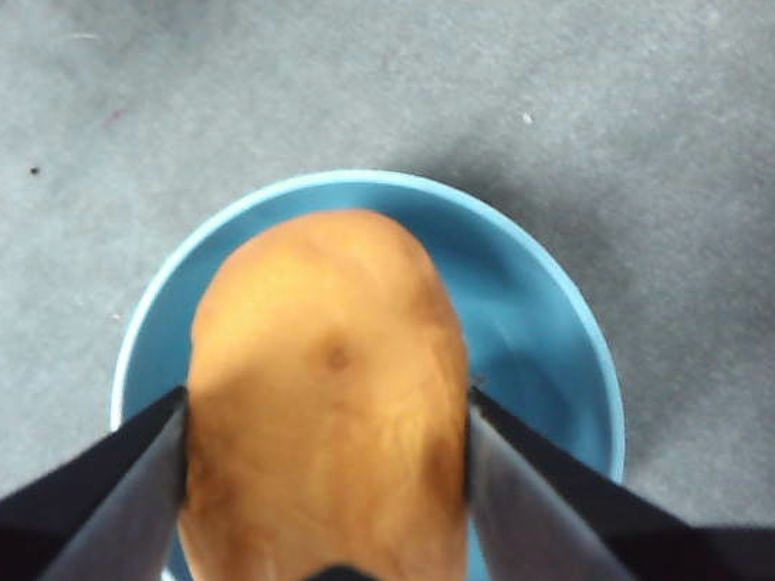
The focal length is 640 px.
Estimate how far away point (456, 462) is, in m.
0.111
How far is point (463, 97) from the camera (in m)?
0.200
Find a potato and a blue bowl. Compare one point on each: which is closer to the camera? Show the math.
Potato: at (328, 372), depth ≈ 10.4 cm
Blue bowl: at (540, 351), depth ≈ 17.4 cm
Depths: 10.4 < 17.4
Answer: potato
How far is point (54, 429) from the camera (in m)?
0.224
